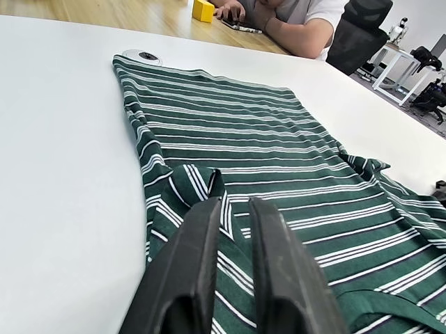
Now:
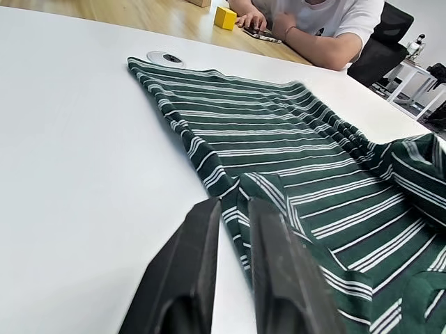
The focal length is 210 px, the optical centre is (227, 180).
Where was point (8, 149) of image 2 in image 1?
out of view
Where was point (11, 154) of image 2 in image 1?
out of view
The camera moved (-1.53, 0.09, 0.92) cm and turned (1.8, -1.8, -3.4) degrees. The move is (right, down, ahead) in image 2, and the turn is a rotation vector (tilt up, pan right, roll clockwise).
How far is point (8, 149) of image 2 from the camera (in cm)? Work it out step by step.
Same point in image 1: out of view, so can't triangulate
Depth by eye: about 15.2 cm
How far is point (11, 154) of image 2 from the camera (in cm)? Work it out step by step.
Same point in image 1: out of view, so can't triangulate
Depth by eye: about 15.1 cm
